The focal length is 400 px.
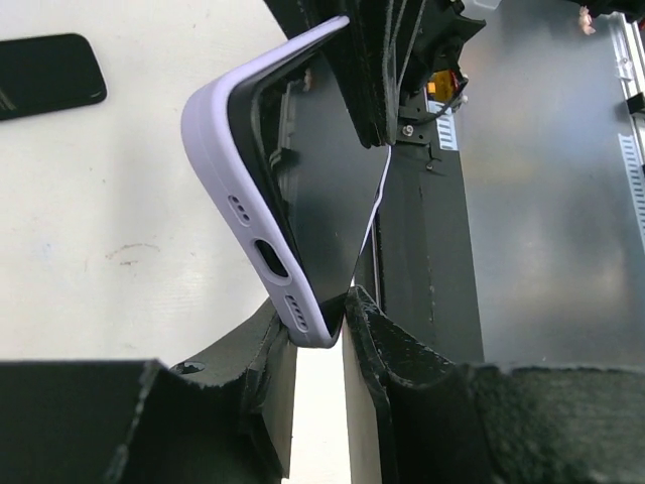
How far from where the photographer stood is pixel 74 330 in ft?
1.136

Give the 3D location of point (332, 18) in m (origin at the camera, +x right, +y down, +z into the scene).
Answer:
(0.003, -0.087, 0.150)

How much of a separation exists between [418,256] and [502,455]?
0.457m

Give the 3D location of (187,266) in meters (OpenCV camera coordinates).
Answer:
(-0.134, 0.021, 0.389)

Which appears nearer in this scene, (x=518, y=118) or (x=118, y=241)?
(x=118, y=241)

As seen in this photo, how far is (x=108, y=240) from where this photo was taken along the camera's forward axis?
373 millimetres

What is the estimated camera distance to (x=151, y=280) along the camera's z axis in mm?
376

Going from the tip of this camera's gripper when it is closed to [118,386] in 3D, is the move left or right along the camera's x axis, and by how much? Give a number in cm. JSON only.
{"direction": "left", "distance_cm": 1.7}

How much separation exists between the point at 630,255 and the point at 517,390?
2.362 feet

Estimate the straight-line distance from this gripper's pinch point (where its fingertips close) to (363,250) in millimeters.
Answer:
316

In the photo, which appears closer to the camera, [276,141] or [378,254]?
[276,141]

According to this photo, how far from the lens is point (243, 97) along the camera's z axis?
0.078 metres

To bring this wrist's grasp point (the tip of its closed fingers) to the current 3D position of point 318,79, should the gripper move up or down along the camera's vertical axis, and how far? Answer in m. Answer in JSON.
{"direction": "up", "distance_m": 0.071}

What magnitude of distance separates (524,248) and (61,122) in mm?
563

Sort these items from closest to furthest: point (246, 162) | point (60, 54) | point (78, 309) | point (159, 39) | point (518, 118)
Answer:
point (246, 162)
point (78, 309)
point (60, 54)
point (159, 39)
point (518, 118)

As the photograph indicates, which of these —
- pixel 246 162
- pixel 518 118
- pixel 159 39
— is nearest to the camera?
pixel 246 162

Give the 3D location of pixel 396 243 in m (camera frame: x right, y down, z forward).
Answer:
(0.087, -0.003, 0.470)

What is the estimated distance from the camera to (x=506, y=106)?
1.915ft

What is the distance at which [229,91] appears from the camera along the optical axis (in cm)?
7.6

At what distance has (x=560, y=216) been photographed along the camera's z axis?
56.6cm

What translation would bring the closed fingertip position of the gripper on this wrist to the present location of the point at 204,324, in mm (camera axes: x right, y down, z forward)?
(-115, 58, 232)

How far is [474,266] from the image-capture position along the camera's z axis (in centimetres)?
49.8

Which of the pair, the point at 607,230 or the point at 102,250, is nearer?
the point at 102,250

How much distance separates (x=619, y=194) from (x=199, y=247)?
25.14 inches

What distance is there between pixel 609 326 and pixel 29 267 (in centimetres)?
69.8

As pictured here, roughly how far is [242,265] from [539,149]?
473 mm

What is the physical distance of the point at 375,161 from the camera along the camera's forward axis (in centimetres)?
19.6
